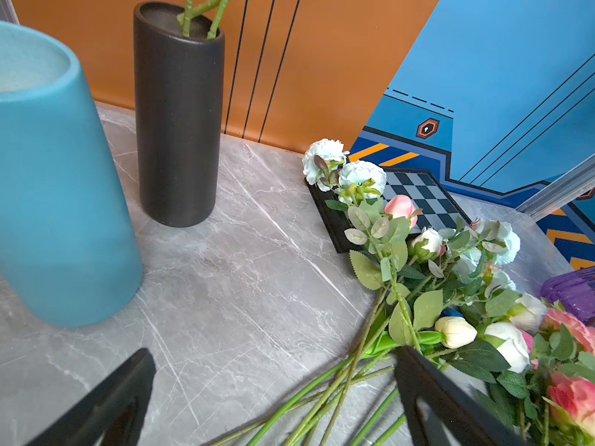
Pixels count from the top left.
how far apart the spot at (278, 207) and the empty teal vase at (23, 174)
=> 321 mm.
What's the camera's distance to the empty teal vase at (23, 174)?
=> 108 mm.
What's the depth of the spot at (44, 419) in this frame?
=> 185 mm.
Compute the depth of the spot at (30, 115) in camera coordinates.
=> 98 mm.
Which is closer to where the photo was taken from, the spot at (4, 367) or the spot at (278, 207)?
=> The spot at (4, 367).
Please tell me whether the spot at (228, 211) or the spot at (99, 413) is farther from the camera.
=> The spot at (228, 211).
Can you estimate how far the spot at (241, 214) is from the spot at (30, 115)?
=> 281 mm.
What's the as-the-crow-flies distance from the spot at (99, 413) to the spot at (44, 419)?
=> 222 mm.
